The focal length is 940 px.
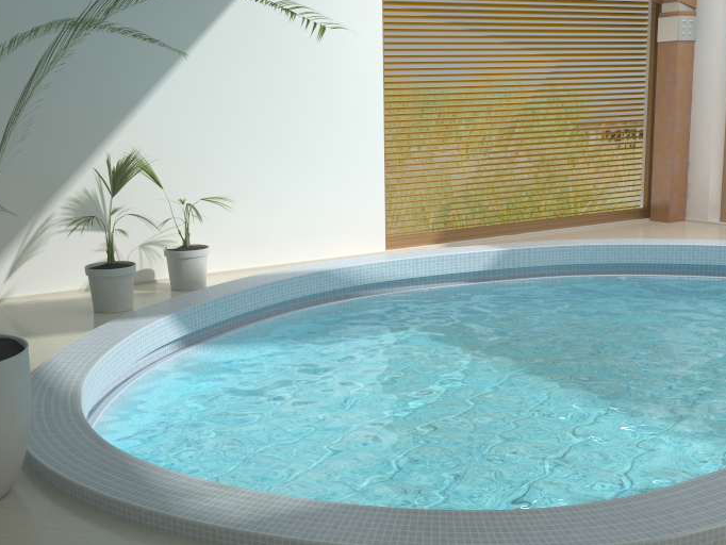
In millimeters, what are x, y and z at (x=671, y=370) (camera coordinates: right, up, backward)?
(2117, -680, -6625)

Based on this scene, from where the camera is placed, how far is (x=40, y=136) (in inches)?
317

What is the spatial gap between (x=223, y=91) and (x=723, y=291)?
5.11m

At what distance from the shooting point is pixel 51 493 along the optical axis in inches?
159

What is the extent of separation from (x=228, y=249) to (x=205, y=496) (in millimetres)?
5528

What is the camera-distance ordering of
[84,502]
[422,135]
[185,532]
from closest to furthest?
1. [185,532]
2. [84,502]
3. [422,135]

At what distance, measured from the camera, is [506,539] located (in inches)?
135

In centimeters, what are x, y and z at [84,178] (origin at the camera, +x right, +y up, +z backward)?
(-248, 84, -832)

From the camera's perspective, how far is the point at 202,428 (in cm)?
558

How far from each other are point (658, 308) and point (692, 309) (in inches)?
11.1

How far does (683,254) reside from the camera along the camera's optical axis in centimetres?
988

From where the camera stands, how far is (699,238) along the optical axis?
10687 mm

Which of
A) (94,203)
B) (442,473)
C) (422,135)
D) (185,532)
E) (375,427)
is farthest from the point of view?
(422,135)

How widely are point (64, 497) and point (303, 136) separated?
19.5 feet

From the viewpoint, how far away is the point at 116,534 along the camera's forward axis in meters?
3.64

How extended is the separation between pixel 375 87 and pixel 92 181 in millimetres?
3126

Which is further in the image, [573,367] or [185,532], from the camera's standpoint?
[573,367]

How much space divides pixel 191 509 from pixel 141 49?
573cm

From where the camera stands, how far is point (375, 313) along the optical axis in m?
8.51

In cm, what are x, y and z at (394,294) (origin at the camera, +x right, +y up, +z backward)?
(31, -22, -931)

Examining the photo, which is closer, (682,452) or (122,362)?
(682,452)

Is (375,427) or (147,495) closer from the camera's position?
(147,495)

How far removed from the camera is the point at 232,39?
29.1 feet
